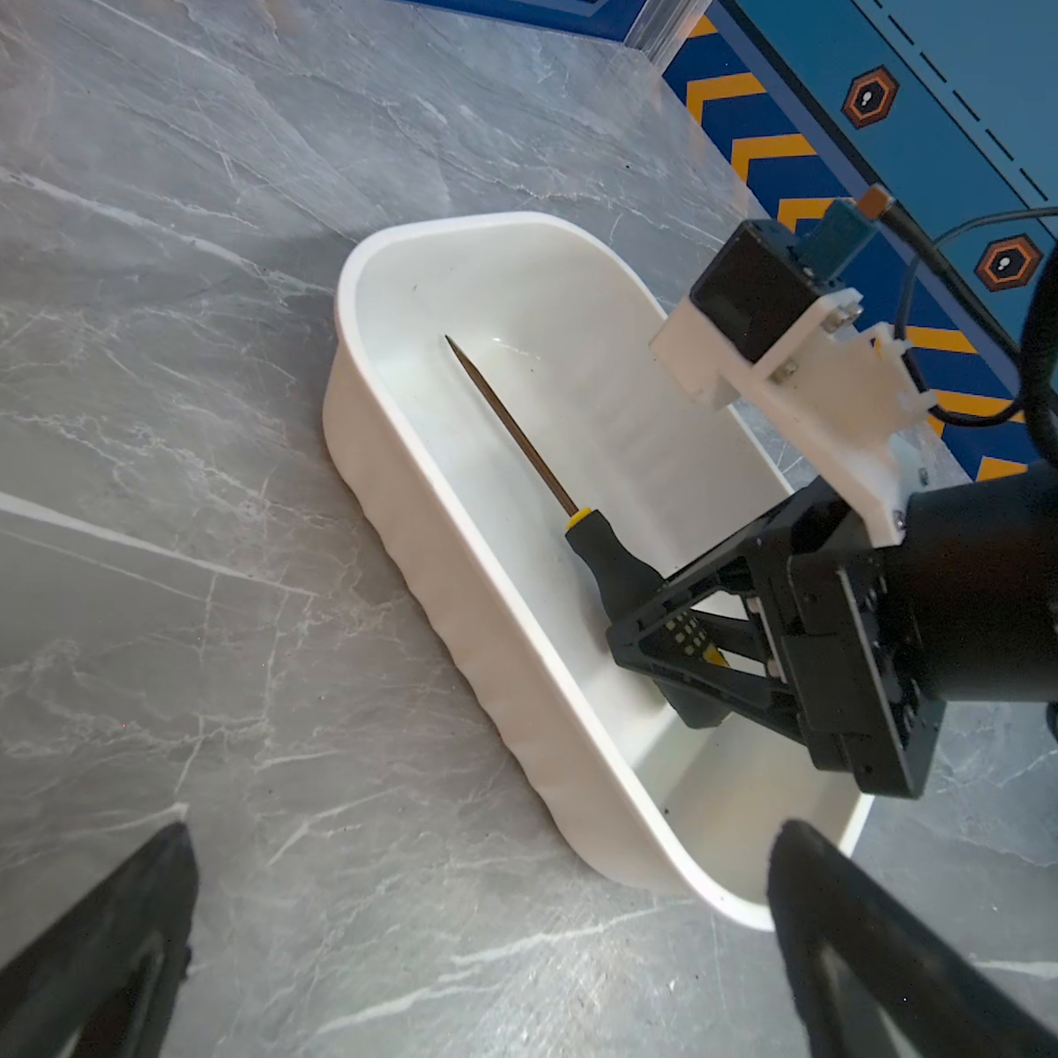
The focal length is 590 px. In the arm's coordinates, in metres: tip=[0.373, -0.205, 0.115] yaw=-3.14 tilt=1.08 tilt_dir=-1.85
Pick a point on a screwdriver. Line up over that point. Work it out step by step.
Screwdriver: pixel (605, 561)
Spot straight below the gripper: (326, 885)
Offset right in the picture: about 0.101 m
Offset up in the picture: about 0.115 m
Picture right, in the arm's axes = (cos(yaw), sin(yaw)) = (cos(-3.14), sin(-3.14)) = (-1.000, -0.002)
Picture up, in the arm's axes = (-sin(yaw), cos(yaw)) = (0.002, -1.000)
Move = offset right * picture right + offset up * picture up = 0.101 * (-1.000, -0.002) + 0.115 * (0.002, -1.000) = (-0.101, -0.115) m
New position = tip + move = (0.373, -0.205) + (-0.101, -0.115) = (0.272, -0.320) m
Distance to move = sqrt((-0.101)^2 + (-0.115)^2) = 0.153 m
Lined up before moving (within 0.02 m)? 0.153 >= 0.02, so no
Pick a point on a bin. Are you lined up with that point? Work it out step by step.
Bin: pixel (467, 585)
Spot straight below the gripper: (326, 885)
Offset right in the picture: about 0.023 m
Offset up in the picture: about 0.076 m
Picture right, in the arm's axes = (cos(yaw), sin(yaw)) = (cos(-3.14), sin(-3.14)) = (-1.000, -0.002)
Picture up, in the arm's axes = (-sin(yaw), cos(yaw)) = (0.002, -1.000)
Move = offset right * picture right + offset up * picture up = 0.023 * (-1.000, -0.002) + 0.076 * (0.002, -1.000) = (-0.023, -0.076) m
New position = tip + move = (0.373, -0.205) + (-0.023, -0.076) = (0.350, -0.281) m
Distance to move = sqrt((-0.023)^2 + (-0.076)^2) = 0.079 m
Lined up (within 0.02 m)? 0.079 >= 0.02, so no
